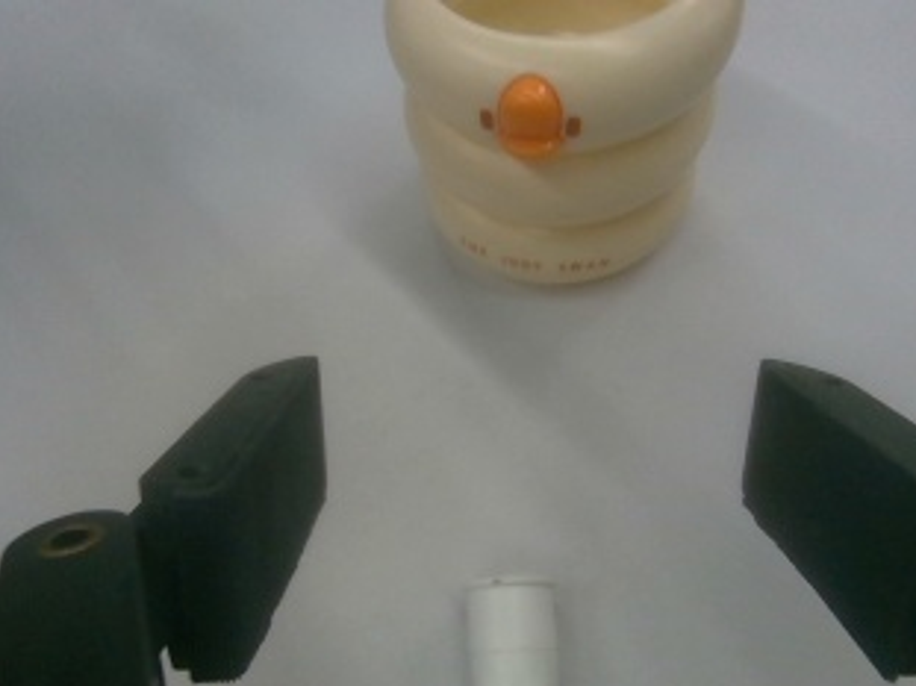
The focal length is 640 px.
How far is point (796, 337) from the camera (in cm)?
22.6
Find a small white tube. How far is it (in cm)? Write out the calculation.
Location: (513, 655)
Endpoints: (468, 645), (554, 640)
Apparent span = √((554 - 468)² + (645 - 640)²) = 86 px
True span ≈ 2.3 cm
Distance from the camera = focal length · true span / apparent span = 640 · 2.3 / 86 = 17.1 cm
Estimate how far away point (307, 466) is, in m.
0.090
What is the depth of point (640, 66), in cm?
16.2
